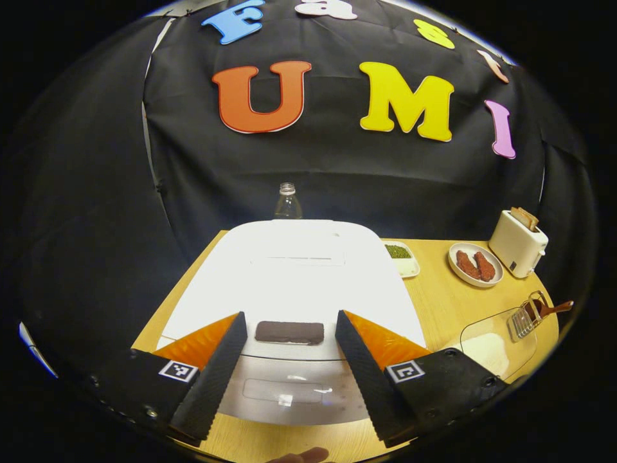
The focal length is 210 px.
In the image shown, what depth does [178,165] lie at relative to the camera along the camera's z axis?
1.900ft

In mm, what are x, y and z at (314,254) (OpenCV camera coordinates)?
(7, 31, 242)

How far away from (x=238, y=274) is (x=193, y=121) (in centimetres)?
61.5

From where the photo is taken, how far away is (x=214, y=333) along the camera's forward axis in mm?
108

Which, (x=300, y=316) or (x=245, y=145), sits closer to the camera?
(x=300, y=316)

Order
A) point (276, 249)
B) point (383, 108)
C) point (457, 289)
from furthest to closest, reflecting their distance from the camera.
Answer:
point (383, 108) → point (457, 289) → point (276, 249)

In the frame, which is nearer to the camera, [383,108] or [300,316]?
[300,316]

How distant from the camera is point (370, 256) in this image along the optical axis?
0.769 ft

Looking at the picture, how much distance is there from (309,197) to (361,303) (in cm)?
52.1

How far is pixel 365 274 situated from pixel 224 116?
0.624 metres

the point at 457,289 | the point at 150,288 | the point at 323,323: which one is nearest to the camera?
the point at 323,323

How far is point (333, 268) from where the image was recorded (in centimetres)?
21.8

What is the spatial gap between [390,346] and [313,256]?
155 mm

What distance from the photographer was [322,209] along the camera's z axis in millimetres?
675

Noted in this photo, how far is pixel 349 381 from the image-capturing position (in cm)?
10.3

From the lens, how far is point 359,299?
0.572 feet

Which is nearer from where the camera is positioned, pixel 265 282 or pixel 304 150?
pixel 265 282

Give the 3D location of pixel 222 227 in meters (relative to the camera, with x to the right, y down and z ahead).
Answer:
(-0.319, -0.019, 0.719)

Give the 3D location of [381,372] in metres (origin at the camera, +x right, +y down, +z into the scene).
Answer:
(0.034, 0.072, 0.067)

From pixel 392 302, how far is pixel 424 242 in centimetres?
49.8

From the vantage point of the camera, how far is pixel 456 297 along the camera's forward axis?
1.161 ft

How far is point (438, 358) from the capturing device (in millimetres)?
65
